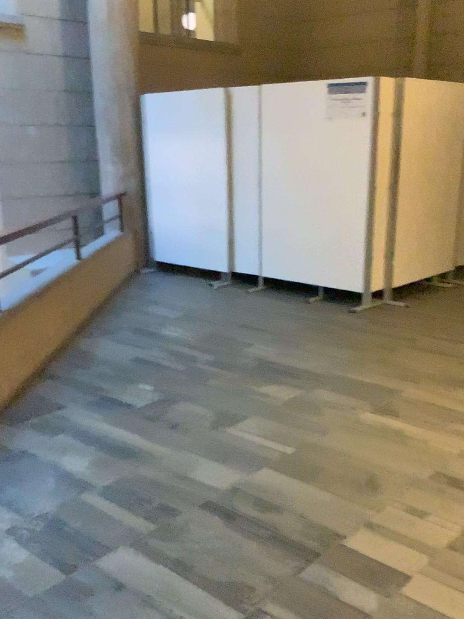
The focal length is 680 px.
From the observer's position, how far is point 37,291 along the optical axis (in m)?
4.56

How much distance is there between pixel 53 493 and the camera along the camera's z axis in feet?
9.45

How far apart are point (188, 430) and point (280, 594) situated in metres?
1.39

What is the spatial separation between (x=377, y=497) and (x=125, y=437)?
1.33 m

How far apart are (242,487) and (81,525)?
2.26 ft

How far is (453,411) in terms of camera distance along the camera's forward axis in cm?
365

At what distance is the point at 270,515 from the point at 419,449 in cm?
94

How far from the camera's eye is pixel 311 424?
353 cm

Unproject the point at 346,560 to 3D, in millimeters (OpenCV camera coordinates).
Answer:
(408, 895, 2371)

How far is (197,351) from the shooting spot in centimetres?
475

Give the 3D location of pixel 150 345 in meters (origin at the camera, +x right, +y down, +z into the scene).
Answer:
(-0.59, 0.26, 4.89)

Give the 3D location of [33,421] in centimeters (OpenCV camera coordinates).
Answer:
(-106, 60, 364)

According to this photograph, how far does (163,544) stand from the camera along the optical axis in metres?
2.49

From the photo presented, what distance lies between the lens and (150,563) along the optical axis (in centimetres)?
238

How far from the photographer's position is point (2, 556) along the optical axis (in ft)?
8.03

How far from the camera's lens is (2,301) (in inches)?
159
